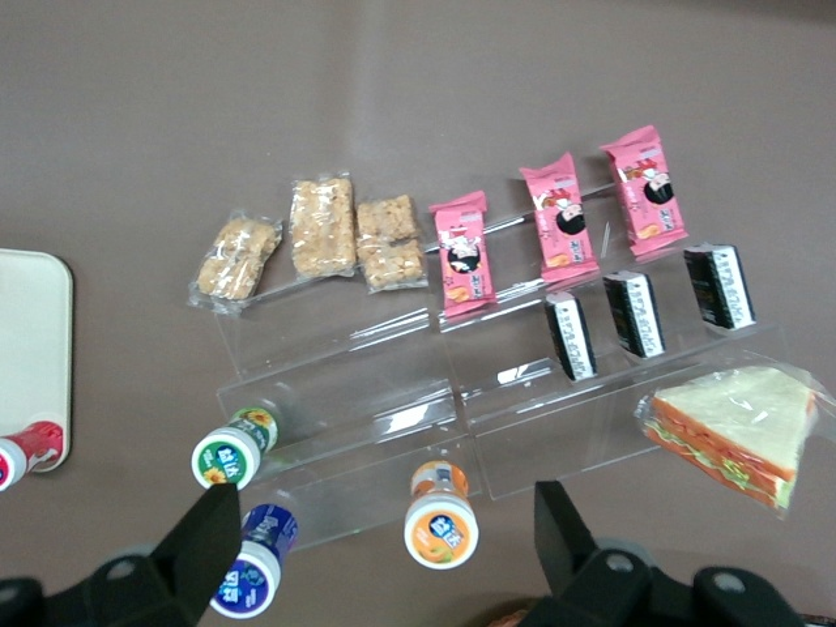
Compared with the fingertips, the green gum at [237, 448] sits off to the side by 15.3 cm left.
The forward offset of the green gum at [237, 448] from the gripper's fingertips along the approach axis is 26.7 cm.
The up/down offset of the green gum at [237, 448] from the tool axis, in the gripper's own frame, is 9.8 cm down.
